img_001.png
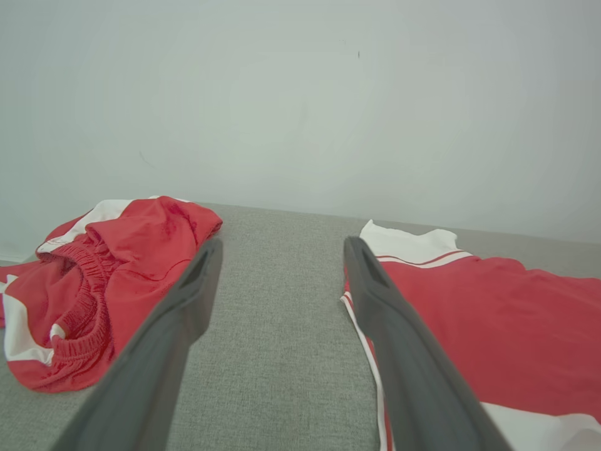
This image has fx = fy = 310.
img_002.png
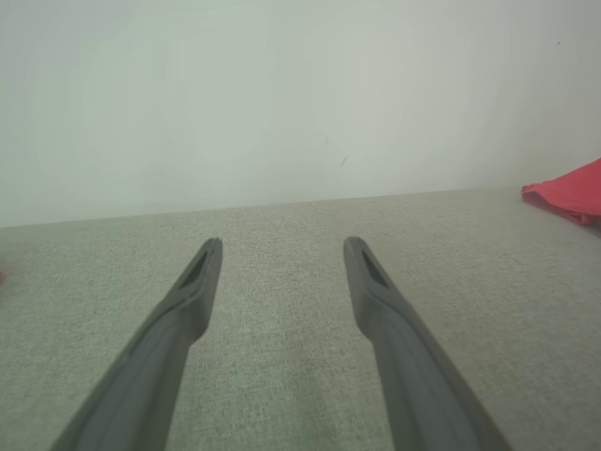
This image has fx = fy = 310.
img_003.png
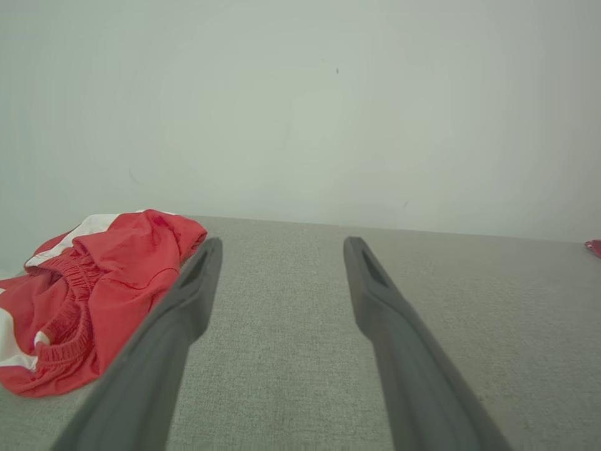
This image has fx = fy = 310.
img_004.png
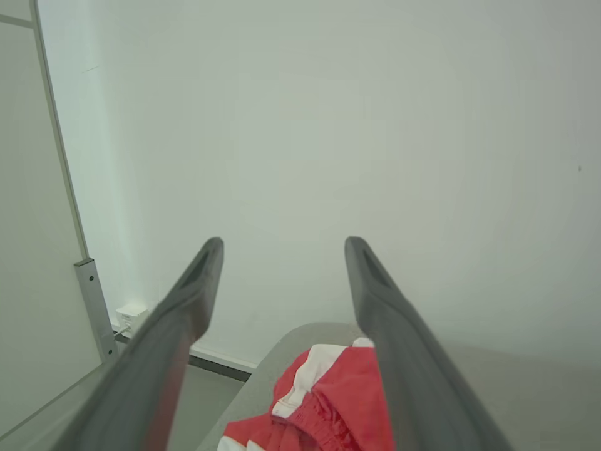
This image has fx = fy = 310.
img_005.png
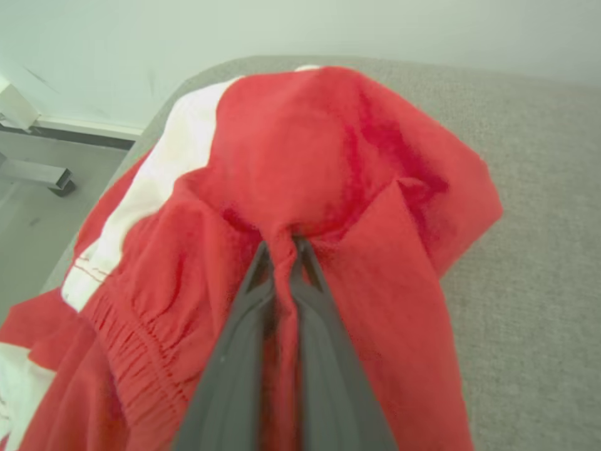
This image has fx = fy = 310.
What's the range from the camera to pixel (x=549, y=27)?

about 0.295 metres

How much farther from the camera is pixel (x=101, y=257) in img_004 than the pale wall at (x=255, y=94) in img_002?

0.375 metres

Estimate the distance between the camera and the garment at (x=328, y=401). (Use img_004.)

about 0.301 metres

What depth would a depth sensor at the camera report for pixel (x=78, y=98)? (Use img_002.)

about 0.371 metres

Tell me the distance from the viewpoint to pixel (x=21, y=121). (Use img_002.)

about 0.361 metres

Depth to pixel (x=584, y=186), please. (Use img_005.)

about 0.154 metres

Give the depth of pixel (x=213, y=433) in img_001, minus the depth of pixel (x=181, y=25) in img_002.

-0.191 metres

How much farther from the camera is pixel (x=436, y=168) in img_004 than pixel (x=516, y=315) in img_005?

0.416 metres

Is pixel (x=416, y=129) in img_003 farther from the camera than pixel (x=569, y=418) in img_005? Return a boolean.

true

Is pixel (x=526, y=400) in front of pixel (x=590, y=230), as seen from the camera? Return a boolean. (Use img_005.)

true

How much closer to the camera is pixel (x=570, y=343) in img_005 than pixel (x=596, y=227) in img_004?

0.357 metres

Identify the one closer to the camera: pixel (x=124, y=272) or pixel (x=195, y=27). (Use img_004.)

pixel (x=195, y=27)

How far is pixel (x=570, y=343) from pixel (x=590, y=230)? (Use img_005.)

about 0.058 metres

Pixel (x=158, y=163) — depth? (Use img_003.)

about 0.611 metres

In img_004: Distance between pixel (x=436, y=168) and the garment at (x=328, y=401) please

about 0.418 metres

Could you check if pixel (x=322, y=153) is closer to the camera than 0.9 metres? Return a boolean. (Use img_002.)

true

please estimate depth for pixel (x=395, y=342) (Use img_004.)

about 0.072 metres

